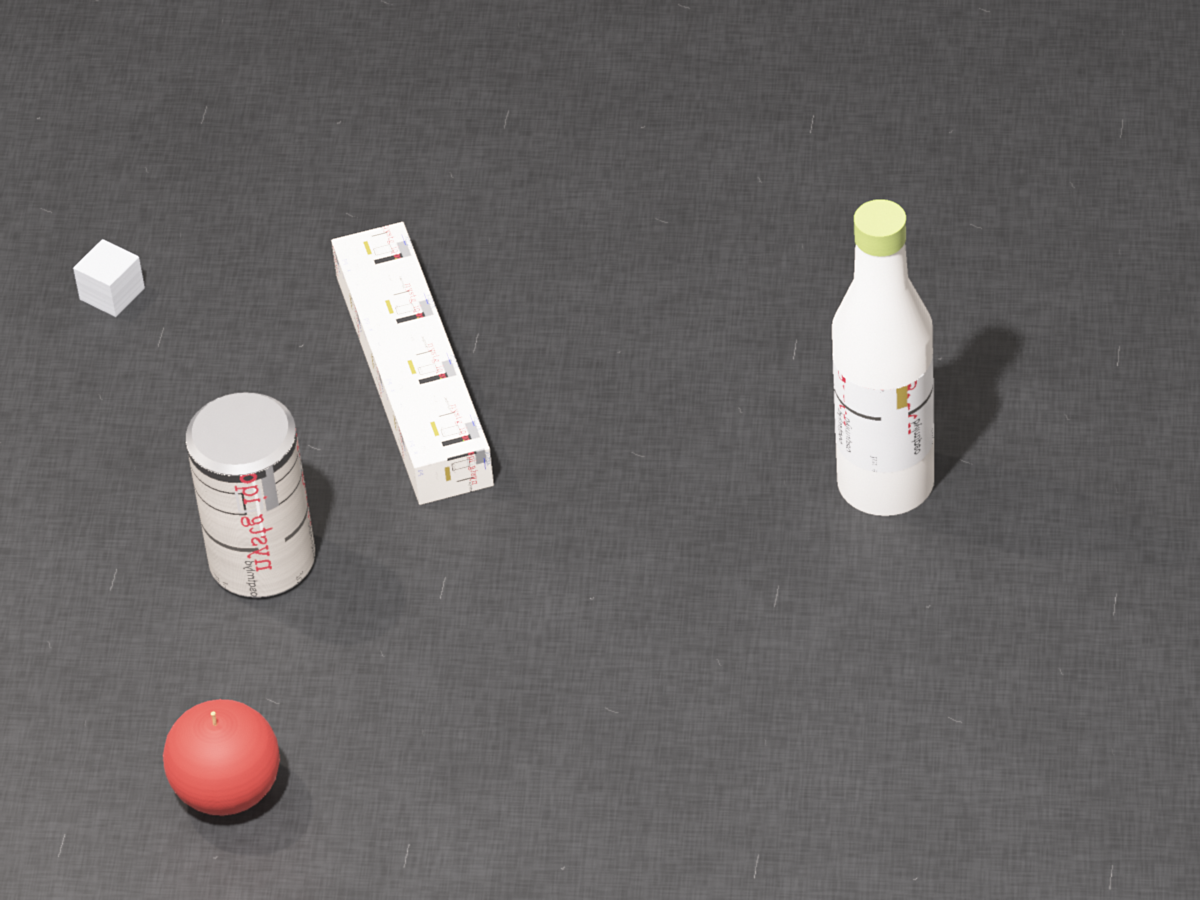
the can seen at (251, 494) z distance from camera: 286 centimeters
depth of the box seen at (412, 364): 301 centimeters
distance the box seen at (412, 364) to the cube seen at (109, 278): 22 centimeters
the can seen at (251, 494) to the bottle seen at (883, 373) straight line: 38 centimeters
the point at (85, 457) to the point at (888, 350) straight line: 53 centimeters
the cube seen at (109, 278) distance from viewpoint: 309 centimeters
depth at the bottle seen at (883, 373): 286 centimeters
